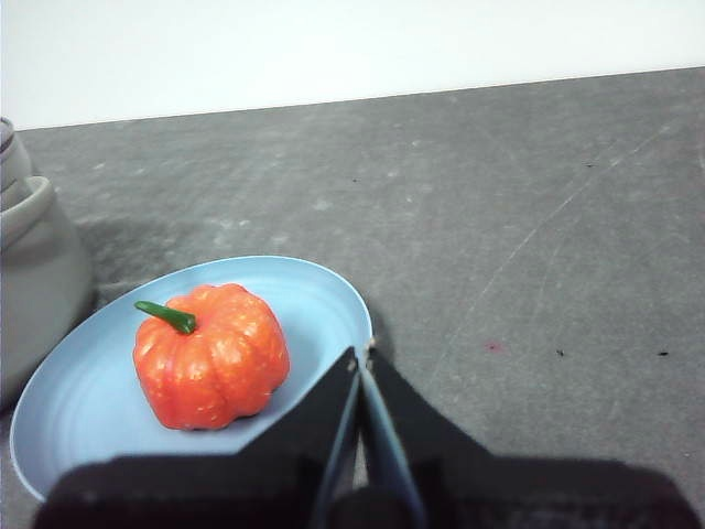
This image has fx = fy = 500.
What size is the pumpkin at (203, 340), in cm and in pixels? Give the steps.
True size ≈ 7.5 cm
Edge pixels: (185, 295), (236, 418)
Apparent size = sqrt((236 - 185)^2 + (418 - 295)^2) = 133 px
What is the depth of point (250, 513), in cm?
5.2
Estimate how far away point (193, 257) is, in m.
0.432
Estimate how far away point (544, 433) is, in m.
0.242
